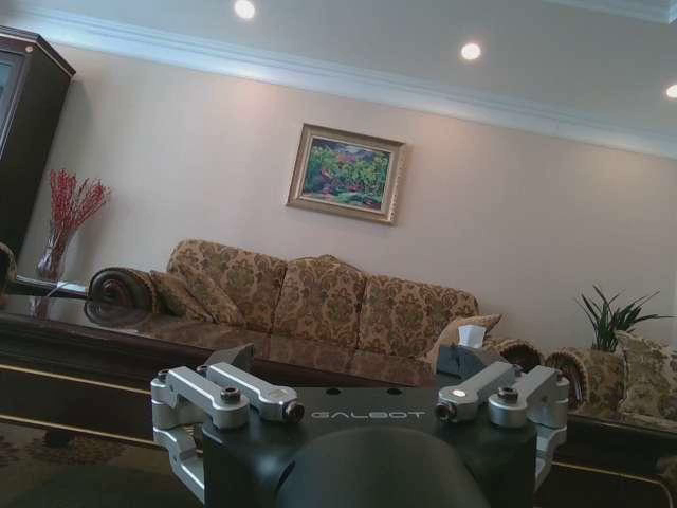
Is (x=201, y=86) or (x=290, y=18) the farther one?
(x=201, y=86)

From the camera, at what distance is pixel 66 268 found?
2878mm

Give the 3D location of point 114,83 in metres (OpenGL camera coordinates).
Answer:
(-1.643, 1.311, -3.084)

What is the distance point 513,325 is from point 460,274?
51.6 cm

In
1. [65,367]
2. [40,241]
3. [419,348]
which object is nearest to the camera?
[65,367]

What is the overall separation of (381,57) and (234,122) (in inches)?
46.12

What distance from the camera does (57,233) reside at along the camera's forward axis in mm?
2722

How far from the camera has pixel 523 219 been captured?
10.010ft

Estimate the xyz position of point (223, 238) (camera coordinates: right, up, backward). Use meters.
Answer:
(-0.780, 0.131, -2.951)

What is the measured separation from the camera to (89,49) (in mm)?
3116

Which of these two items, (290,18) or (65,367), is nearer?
(65,367)

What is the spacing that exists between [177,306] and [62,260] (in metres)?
1.27

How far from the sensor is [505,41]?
2.58 metres

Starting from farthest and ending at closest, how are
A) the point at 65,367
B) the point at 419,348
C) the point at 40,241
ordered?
the point at 40,241 > the point at 419,348 > the point at 65,367

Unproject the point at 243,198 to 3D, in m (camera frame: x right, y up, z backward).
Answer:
(-0.647, 0.425, -2.999)

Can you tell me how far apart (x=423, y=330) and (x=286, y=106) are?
192.0 cm

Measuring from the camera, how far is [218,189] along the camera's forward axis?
3001mm

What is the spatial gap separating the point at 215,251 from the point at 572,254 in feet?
8.37

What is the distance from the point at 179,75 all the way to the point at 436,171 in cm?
207.4

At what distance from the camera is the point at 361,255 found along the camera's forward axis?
297.6 cm

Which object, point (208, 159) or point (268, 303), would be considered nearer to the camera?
point (268, 303)

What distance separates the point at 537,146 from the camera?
3145 mm

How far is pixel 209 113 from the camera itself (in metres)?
3.08
